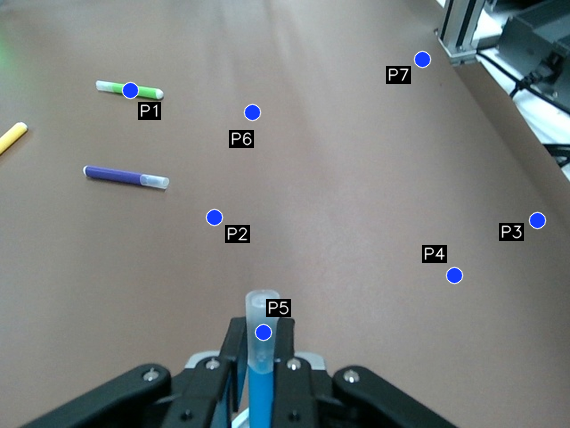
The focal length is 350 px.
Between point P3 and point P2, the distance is 36.5 centimetres.
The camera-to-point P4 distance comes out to 35.0 centimetres.
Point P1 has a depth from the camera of 56.8 centimetres.
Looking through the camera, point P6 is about 51.5 centimetres away.
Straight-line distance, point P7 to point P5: 53.1 centimetres.
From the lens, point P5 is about 14.7 centimetres away.
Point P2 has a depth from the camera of 42.4 centimetres.
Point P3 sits 37.0 centimetres from the camera.
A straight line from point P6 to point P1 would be 22.2 centimetres long.
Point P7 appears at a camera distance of 53.2 centimetres.
